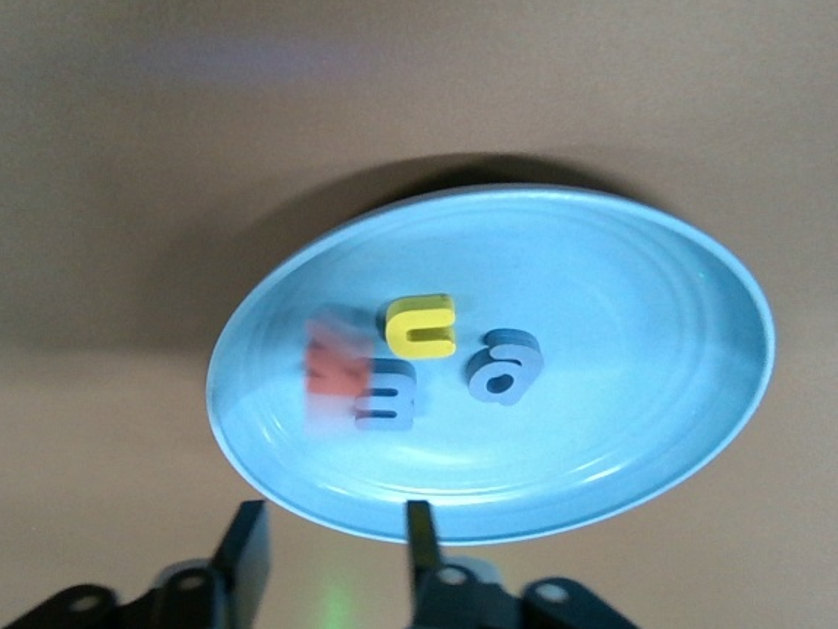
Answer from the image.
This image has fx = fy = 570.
1. Would the hand remain short of the yellow letter at pixel <421, 326> following a 0.02 metres forward move along its axis?
1) No
2) Yes
2
2. Tell me the distance between the camera and the blurred red-pink letter at pixel <337, 379>.
1) 0.864 metres
2) 0.204 metres
3) 0.330 metres
4) 0.534 metres
2
3. What's the vertical misalignment between the gripper heading and the blurred red-pink letter at pixel <337, 379>, seen in the wrist cam?
1) 0.034 metres down
2) 0.034 metres up
2
4. Estimate the sideways and vertical offset of the yellow letter at pixel <421, 326> from the gripper's line of sight.
1) 0.027 metres to the left / 0.054 metres up
2) 0.027 metres to the left / 0.054 metres down
3) 0.027 metres to the right / 0.054 metres down
4) 0.027 metres to the right / 0.054 metres up
4
